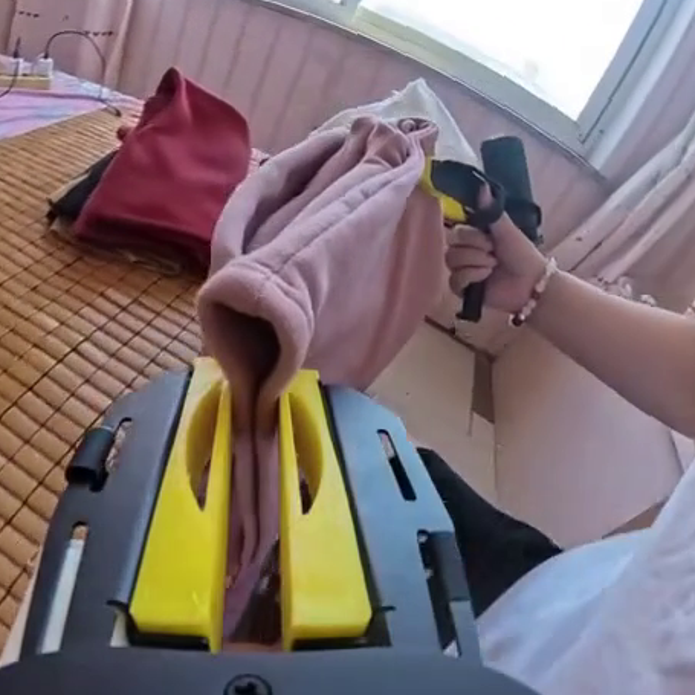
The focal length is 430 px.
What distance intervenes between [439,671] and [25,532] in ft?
1.067

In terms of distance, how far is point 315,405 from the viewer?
0.342ft

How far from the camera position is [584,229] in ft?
3.998

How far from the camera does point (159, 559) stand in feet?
0.205

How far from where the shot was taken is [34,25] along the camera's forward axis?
1094 millimetres

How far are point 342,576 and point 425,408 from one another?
4.181ft

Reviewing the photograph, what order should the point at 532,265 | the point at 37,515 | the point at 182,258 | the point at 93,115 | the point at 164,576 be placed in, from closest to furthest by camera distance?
the point at 164,576, the point at 37,515, the point at 532,265, the point at 182,258, the point at 93,115

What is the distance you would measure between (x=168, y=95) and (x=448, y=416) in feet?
3.773

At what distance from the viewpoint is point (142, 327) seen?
1.412ft

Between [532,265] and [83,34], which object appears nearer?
[532,265]

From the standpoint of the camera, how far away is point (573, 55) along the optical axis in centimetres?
115.6

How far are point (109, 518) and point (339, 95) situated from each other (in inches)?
57.46

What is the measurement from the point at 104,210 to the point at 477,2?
55.00 inches

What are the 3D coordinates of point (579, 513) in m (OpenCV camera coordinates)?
(0.545, 0.369, 0.881)

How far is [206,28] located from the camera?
117.8 cm

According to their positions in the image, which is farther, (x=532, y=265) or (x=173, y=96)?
(x=173, y=96)

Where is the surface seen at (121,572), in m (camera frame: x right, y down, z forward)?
(-0.036, 0.037, 0.058)

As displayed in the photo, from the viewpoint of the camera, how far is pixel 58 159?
593 mm

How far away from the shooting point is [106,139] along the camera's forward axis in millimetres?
709

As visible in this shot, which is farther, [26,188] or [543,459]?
[543,459]

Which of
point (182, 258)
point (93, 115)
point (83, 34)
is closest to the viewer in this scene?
point (182, 258)

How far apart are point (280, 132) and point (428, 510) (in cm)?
150.6

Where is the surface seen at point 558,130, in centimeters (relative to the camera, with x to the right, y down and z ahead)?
(73.6, -71.8, 127.8)
